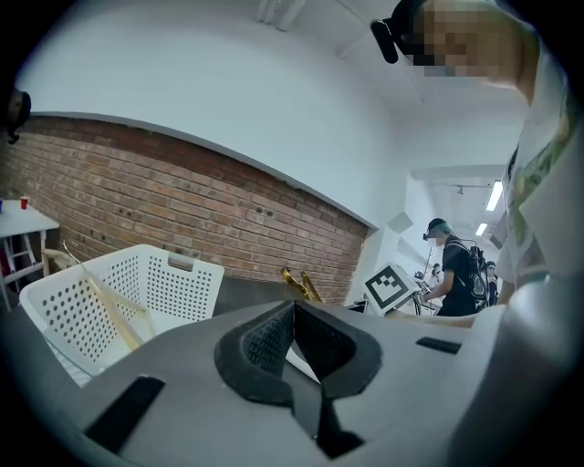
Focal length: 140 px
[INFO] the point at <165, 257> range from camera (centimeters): 30.1
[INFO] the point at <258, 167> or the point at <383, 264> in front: point at <258, 167>
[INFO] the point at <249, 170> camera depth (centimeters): 76.4
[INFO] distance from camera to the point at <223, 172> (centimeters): 69.6
